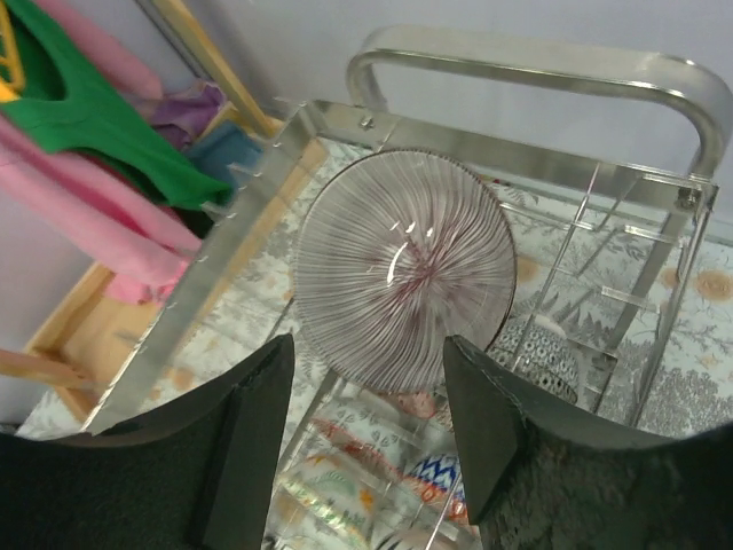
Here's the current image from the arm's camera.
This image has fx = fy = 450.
Sideways adjustment for the dish rack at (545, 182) in centimetres?
Right by 10.0 cm.
Along the gripper's forward direction, how far do the fingertips have left to the dish rack in centimetres?
12.4 cm.
